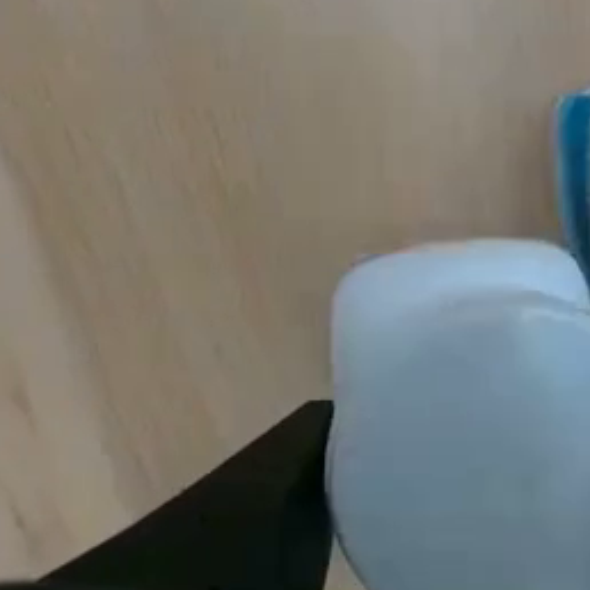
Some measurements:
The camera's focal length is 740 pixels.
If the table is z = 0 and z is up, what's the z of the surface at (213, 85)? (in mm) Its height is 0 mm.
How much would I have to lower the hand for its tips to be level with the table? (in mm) The tips are 57 mm up.
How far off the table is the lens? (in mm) The camera is at 154 mm.
